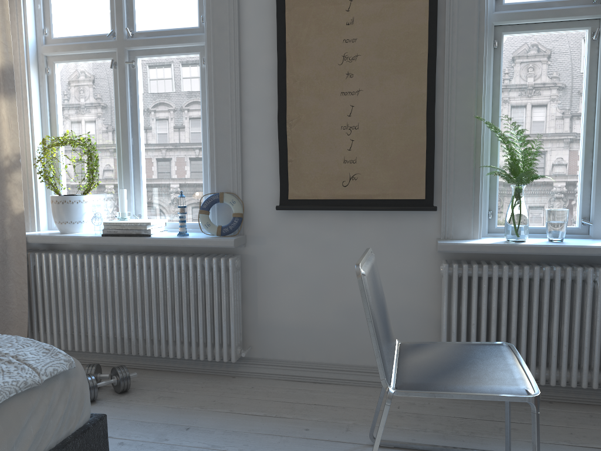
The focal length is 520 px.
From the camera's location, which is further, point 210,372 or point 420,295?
point 210,372

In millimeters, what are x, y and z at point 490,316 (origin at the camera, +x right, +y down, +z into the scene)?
(879, 377, 2401)

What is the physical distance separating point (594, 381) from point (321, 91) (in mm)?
1813

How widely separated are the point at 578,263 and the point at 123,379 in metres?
2.22

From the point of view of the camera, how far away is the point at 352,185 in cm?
255

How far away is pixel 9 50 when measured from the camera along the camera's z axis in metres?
2.67

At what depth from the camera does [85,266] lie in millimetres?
2795

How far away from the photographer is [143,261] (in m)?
2.72

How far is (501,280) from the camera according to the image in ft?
7.81

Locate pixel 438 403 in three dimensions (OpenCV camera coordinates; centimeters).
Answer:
(64, 78, 242)

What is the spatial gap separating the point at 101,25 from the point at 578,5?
8.02 ft

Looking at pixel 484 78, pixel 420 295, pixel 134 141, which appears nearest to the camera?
pixel 484 78

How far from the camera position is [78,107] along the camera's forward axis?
2998 mm

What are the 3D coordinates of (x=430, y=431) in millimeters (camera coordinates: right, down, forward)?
(539, 813, 2157)

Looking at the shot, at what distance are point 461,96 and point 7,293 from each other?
256 cm

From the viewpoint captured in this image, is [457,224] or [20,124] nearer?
[457,224]

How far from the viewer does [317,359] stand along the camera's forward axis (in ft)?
8.92

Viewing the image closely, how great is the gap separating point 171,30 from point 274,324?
167 centimetres

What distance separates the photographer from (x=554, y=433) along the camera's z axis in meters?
2.13

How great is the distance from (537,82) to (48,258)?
268 centimetres

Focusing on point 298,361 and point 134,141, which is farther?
point 134,141

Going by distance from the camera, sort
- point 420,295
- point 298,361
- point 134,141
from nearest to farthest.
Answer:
point 420,295
point 298,361
point 134,141

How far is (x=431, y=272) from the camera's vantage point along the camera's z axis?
2543 mm
